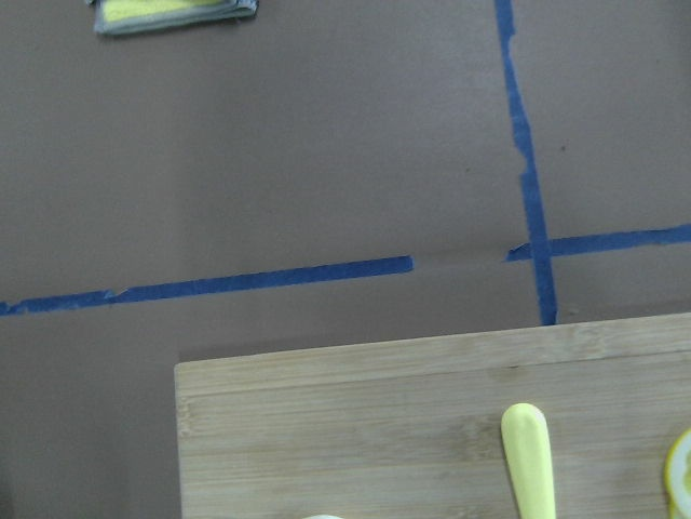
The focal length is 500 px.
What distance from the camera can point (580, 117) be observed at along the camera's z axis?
0.291 meters

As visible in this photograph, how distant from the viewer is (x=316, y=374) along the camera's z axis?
28.3cm

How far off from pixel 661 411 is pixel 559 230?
0.106m

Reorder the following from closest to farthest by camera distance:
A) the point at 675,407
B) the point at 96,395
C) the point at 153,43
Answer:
1. the point at 675,407
2. the point at 96,395
3. the point at 153,43

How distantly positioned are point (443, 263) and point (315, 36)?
6.67 inches

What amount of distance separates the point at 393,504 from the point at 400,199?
0.171m

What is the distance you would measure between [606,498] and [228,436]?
0.202 m

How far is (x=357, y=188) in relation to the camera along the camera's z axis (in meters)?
0.309

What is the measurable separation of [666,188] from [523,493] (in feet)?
0.601

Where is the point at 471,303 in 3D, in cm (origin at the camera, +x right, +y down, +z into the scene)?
(7.2, 2.6, 28.9)

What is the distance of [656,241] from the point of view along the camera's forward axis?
10.87 inches

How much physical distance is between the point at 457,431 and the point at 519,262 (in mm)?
101

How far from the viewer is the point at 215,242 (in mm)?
320

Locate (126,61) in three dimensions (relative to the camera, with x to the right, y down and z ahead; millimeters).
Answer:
(-153, -137, 346)

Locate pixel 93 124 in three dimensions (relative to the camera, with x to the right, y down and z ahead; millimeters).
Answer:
(-175, -92, 345)

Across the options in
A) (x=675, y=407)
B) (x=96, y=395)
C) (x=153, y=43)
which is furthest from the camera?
(x=153, y=43)

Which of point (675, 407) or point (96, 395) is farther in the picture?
point (96, 395)

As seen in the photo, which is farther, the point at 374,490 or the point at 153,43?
the point at 153,43

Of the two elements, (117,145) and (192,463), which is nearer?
(192,463)

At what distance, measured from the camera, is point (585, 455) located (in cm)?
25.3

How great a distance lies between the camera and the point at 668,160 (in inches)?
11.03

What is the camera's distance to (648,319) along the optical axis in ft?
0.845

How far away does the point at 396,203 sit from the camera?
0.303m
